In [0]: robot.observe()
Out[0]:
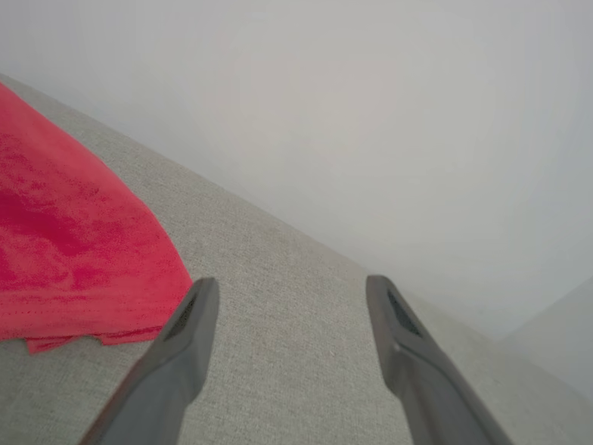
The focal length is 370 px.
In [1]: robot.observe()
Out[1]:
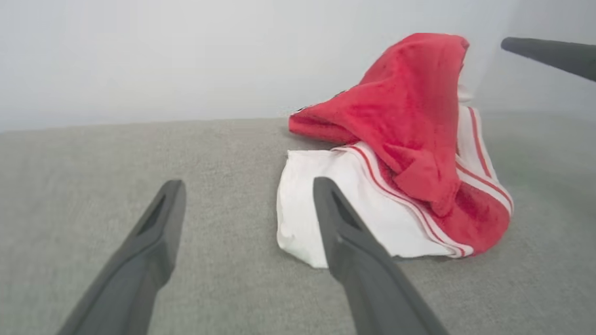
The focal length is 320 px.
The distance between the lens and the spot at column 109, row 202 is 23.9 centimetres.
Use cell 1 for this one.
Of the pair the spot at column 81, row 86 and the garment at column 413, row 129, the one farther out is the spot at column 81, row 86.
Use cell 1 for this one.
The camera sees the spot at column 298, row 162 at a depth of 28.7 centimetres.
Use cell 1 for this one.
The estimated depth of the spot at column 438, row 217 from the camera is 26.8 centimetres.
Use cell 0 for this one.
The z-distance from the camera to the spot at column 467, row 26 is 44.8 centimetres.
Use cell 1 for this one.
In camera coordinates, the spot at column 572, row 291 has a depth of 24.6 centimetres.
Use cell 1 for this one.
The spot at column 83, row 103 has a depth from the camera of 45.0 centimetres.
